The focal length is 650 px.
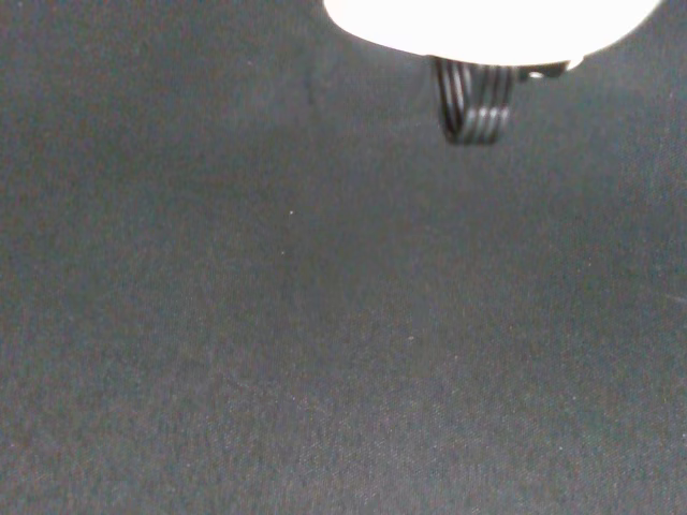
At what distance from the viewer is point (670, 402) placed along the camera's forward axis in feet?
0.67

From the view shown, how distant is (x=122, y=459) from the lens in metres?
0.20

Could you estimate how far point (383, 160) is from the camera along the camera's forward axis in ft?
0.66

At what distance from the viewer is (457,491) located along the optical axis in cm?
20.1

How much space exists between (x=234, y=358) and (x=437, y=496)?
0.07 m

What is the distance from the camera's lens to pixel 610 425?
0.20 meters

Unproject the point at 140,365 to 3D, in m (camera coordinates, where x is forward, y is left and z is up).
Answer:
(0.196, 0.061, -0.032)

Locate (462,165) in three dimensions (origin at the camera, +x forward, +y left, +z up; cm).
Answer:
(20.3, -3.6, 2.9)

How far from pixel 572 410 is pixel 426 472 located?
4.9 cm

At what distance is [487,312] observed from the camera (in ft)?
0.67

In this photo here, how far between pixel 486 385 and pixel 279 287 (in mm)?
70

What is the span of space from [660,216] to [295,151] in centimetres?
11.6

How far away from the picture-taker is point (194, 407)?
196 mm

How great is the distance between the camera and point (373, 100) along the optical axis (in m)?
0.20

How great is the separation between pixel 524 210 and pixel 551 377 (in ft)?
0.17

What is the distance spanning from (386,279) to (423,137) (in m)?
0.04

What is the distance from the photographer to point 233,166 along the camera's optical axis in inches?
7.84

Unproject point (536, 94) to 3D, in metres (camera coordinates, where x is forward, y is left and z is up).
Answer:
(0.205, -0.059, 0.051)
